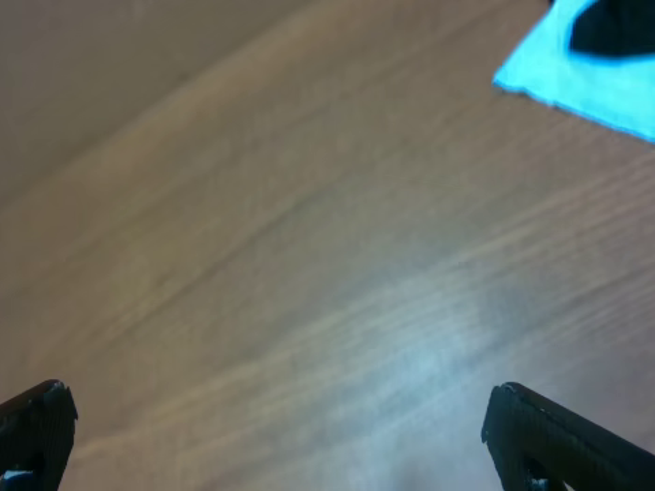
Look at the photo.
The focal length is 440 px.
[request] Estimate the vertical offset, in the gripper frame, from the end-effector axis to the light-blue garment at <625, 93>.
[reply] 1.4 in up
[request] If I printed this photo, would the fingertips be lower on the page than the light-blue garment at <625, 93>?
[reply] yes
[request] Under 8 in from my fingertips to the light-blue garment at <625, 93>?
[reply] no
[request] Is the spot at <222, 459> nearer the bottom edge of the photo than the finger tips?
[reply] yes
